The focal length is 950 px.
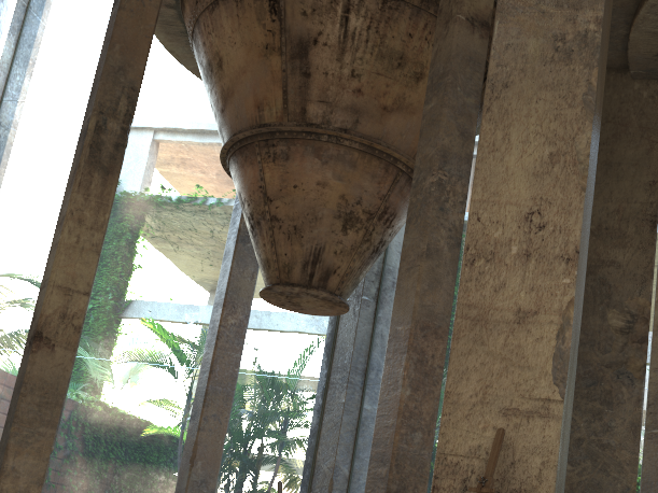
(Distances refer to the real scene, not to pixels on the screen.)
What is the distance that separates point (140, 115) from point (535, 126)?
71.9 feet

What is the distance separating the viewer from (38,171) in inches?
1005

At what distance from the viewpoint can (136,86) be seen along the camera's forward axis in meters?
8.13

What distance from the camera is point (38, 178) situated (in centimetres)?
2547

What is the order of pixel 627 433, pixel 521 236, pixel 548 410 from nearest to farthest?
pixel 548 410
pixel 521 236
pixel 627 433

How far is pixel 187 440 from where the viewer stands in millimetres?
10005

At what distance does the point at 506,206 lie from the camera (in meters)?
5.19

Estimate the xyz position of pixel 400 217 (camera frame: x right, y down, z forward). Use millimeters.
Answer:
(653, -258, 8691)

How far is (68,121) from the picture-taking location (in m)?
26.1

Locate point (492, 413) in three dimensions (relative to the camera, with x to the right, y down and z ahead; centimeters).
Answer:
(84, 86, 478)

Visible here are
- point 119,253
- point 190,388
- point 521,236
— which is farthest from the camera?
point 119,253

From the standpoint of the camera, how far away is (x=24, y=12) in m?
14.4

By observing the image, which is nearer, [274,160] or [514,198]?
[514,198]

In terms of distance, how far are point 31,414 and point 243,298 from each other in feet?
11.8

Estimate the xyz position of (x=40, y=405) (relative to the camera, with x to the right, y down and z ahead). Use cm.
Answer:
(-213, 119, 717)

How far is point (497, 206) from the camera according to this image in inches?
205

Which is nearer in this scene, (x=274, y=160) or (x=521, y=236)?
(x=521, y=236)

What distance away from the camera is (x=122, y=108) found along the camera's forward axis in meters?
8.03

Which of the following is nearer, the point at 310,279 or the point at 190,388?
the point at 310,279

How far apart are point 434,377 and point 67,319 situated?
288 centimetres

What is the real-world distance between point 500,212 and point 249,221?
3865mm

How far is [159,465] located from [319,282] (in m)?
34.3

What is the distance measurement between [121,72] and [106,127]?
506 mm
